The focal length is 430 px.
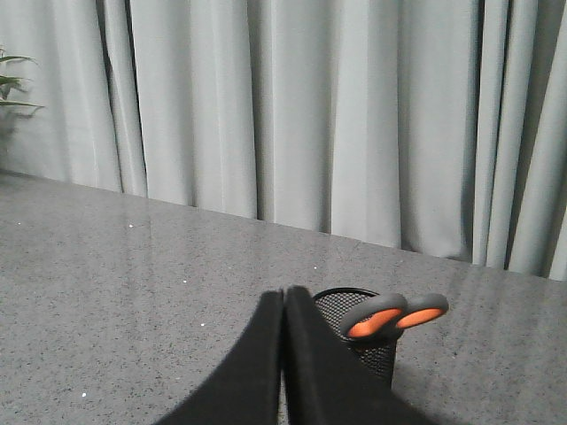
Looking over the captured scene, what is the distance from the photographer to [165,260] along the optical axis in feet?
2.240

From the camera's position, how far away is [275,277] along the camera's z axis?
643mm

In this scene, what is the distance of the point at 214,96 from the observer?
32.83 inches

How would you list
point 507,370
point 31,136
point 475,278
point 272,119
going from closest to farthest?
point 507,370
point 475,278
point 272,119
point 31,136

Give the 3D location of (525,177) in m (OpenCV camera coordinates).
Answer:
(0.373, -0.040, 0.683)

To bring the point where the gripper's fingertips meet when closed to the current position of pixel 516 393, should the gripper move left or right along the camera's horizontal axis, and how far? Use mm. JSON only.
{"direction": "right", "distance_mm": 228}

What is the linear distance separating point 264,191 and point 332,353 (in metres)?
0.784

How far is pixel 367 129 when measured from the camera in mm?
717

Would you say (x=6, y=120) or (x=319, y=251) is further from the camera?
(x=6, y=120)

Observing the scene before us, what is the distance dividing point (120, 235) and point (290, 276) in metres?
0.322

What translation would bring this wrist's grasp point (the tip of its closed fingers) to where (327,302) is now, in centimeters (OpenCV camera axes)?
(3.9, 6.6, 31.0)

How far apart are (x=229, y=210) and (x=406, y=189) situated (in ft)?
1.134

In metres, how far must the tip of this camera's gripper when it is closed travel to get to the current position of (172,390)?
0.364

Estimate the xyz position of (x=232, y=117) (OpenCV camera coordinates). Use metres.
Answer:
(-0.101, -0.159, 0.802)

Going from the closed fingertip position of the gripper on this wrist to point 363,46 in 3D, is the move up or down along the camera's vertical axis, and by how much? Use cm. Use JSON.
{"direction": "up", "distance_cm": 27.8}

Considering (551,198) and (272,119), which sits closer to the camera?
(551,198)

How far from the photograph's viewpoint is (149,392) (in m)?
0.424

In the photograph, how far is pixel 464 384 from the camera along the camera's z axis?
0.448 meters

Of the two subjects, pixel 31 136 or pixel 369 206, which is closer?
pixel 369 206

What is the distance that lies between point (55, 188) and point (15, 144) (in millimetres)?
195

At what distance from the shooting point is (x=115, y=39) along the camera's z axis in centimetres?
85.2

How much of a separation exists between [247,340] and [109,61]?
37.36 inches

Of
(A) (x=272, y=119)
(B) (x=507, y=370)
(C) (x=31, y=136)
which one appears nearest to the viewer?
(B) (x=507, y=370)

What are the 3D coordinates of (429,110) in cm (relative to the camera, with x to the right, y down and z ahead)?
(23.2, -15.2, 71.1)

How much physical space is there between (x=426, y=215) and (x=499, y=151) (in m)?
0.158

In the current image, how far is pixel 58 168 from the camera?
3.479 ft

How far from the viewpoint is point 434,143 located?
722 mm
